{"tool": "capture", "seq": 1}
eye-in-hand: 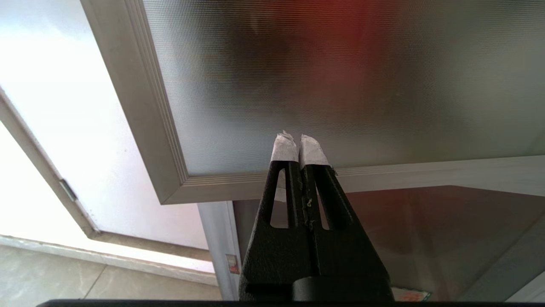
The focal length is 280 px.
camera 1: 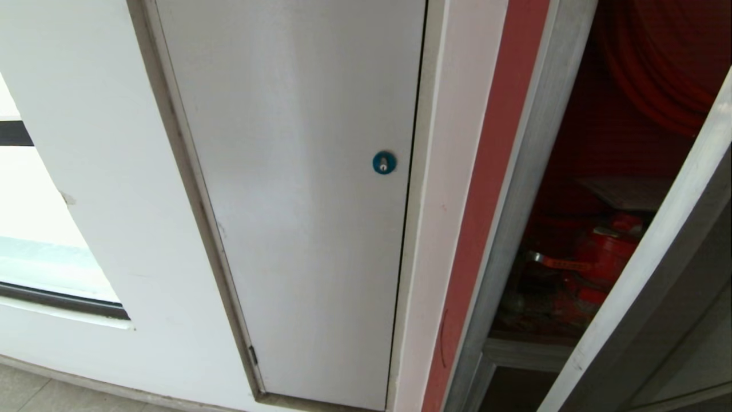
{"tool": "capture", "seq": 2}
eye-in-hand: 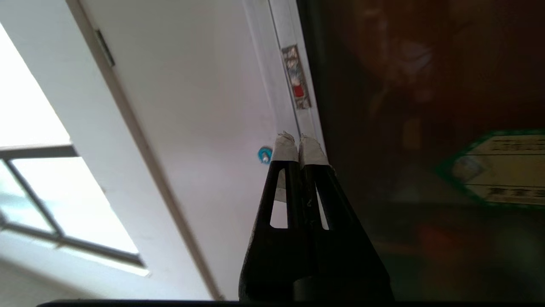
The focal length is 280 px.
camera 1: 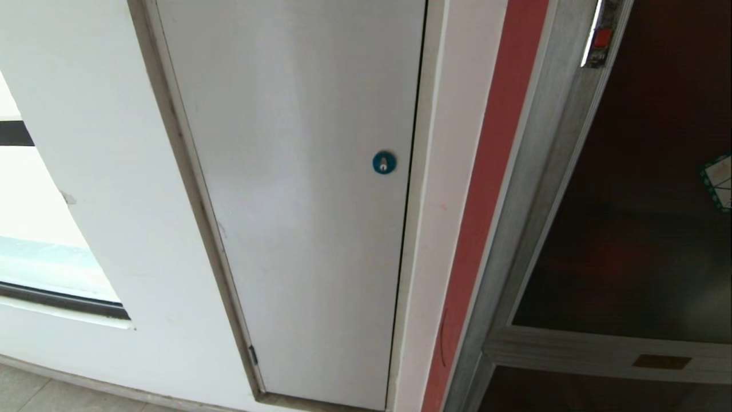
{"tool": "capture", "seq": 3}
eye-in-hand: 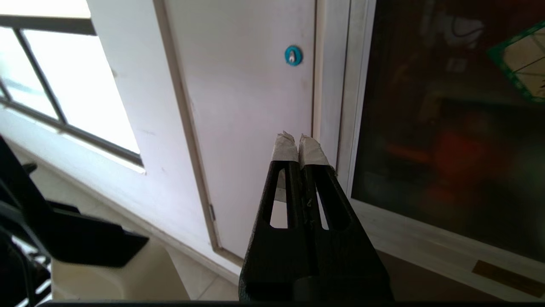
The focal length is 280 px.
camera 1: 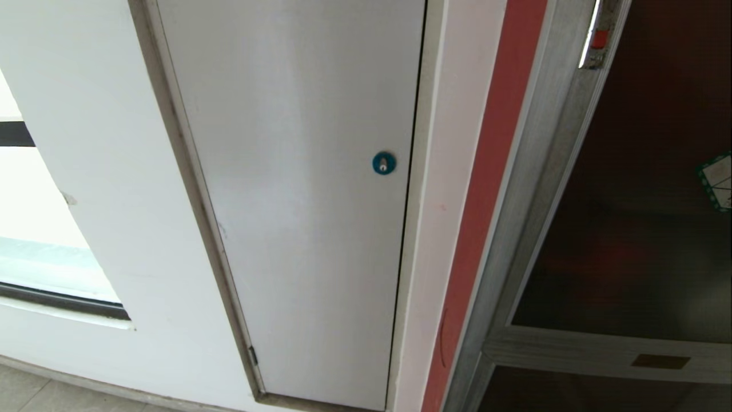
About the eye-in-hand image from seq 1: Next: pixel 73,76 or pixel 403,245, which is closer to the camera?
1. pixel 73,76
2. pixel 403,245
2
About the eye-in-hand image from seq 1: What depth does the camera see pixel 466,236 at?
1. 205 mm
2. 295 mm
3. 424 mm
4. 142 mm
3
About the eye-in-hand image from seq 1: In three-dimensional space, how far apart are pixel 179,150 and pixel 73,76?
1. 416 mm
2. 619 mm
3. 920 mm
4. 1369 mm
2
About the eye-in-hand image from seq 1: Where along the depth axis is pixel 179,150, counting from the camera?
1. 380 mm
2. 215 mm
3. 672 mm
2
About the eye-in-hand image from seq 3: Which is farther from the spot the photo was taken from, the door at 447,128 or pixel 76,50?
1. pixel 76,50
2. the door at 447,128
1
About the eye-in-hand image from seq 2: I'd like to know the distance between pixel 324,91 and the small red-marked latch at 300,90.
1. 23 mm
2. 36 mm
2
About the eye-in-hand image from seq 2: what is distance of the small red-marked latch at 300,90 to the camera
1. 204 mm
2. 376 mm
2
